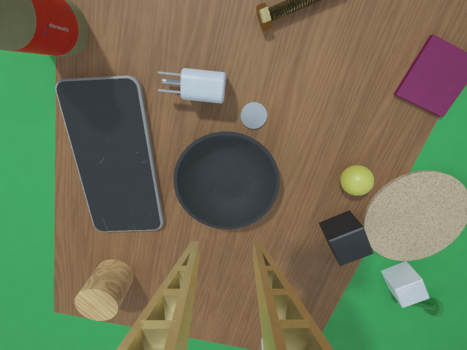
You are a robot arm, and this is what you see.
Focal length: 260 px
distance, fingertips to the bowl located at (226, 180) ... 12 cm
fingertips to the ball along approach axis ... 10 cm
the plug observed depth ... 19 cm
